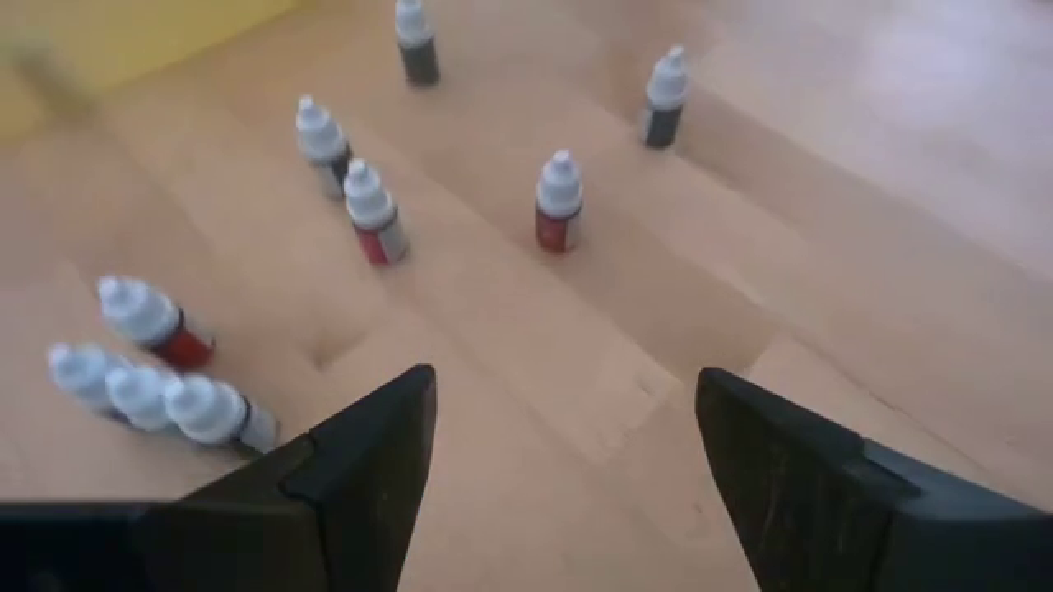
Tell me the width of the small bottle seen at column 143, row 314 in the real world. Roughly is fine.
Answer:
18 mm
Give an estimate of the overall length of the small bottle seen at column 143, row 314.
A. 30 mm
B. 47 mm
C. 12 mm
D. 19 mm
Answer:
B
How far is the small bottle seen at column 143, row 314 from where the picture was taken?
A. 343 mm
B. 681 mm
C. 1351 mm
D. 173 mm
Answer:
D
